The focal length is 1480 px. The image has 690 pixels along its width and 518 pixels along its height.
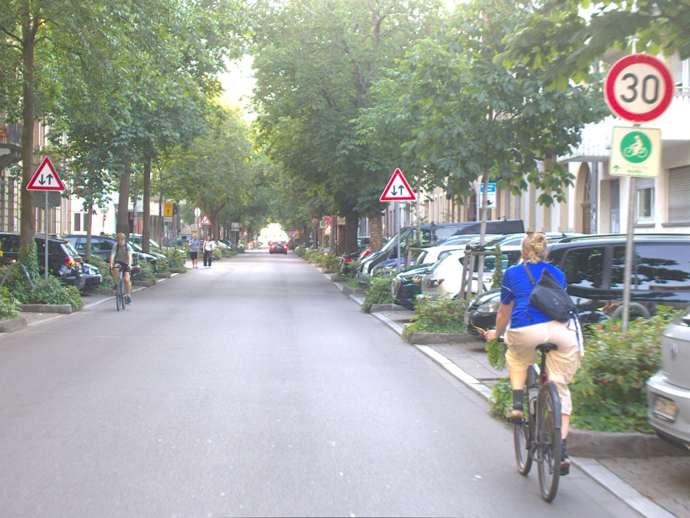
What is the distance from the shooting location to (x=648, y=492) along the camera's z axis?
961cm

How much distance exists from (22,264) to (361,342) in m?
11.9

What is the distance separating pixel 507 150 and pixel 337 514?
15.4 metres

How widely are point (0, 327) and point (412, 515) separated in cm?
1651

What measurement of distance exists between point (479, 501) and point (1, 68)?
21504mm

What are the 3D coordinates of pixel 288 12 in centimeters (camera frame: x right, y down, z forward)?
(-175, -758, 4571)

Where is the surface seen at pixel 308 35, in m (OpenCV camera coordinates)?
(-1.12, -6.70, 44.63)

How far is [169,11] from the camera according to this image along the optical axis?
25.7 m

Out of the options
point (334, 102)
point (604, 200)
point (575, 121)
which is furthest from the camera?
point (334, 102)

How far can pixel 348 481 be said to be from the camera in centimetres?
986

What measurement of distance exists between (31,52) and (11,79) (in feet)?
15.5

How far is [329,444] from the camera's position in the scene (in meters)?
11.6

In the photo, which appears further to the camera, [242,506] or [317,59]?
[317,59]

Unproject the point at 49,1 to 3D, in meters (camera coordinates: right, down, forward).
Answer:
(-5.39, -4.65, 26.84)

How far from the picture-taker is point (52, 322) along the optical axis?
27.5 meters

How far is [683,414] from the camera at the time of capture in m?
9.25

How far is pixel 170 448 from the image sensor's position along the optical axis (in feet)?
36.5

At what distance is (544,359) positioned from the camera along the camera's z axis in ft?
29.7

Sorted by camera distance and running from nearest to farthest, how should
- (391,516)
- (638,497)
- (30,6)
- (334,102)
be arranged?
(391,516), (638,497), (30,6), (334,102)

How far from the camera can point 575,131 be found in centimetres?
2360

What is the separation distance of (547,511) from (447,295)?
15.5 metres

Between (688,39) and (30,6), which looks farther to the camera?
(30,6)

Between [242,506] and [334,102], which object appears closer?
[242,506]
